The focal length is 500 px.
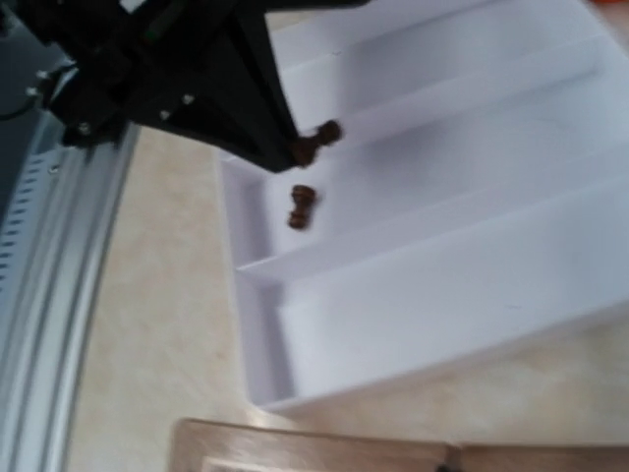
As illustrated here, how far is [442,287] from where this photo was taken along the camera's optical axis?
26.9cm

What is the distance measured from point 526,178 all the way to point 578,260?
58mm

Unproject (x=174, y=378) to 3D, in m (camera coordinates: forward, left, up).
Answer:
(0.296, 0.083, -0.087)

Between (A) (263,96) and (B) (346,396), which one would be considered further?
(B) (346,396)

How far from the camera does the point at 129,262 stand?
350 mm

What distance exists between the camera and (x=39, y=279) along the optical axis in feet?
1.215

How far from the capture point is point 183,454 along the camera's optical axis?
24.6 cm

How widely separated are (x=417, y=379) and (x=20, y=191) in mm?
392

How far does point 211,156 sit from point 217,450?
0.704 ft

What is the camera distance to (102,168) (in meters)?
0.407

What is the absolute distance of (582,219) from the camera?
261mm

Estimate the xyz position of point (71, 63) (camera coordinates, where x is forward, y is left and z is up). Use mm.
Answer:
(504, 262, 190)

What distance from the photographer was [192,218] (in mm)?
349

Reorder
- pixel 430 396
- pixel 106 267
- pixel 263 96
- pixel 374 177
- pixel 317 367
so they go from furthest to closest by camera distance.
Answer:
pixel 106 267 > pixel 374 177 > pixel 317 367 > pixel 430 396 > pixel 263 96

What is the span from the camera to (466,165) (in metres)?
0.299

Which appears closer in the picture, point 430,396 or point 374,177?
point 430,396

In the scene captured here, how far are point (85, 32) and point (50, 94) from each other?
378 mm

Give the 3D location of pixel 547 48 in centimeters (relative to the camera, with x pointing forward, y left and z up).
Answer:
(29.3, -15.3, 12.0)

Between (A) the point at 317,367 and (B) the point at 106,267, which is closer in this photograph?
(A) the point at 317,367

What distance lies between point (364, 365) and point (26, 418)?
244mm

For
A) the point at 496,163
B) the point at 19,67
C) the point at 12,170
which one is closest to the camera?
the point at 496,163

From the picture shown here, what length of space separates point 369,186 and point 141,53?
181mm

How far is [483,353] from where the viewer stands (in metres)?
0.238
